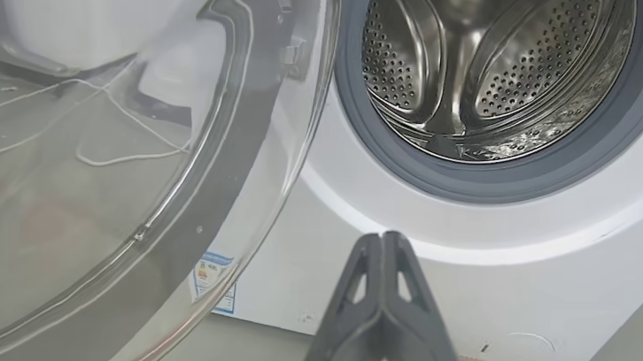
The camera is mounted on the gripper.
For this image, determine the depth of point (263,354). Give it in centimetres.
Somewhere near 63.6 cm.
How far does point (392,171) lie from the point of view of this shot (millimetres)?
It's roughly 501 mm from the lens.
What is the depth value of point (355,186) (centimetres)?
That's 51.7 cm.
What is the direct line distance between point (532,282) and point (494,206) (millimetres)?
121 mm or so.
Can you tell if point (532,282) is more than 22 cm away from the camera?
Yep.
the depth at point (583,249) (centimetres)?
Maybe 47.7 cm.
